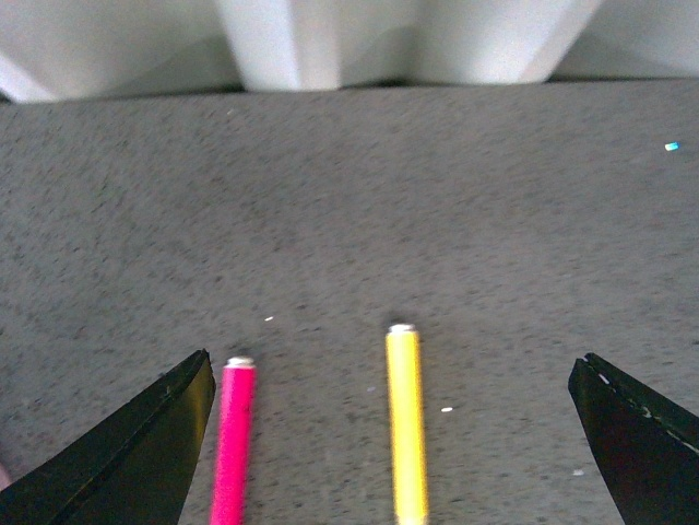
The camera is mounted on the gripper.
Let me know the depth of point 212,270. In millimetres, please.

249 millimetres

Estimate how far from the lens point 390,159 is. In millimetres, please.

270 millimetres

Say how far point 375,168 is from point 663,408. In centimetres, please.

21.3 centimetres

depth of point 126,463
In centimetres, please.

6.9 centimetres

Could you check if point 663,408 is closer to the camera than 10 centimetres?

yes

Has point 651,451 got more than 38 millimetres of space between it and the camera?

yes

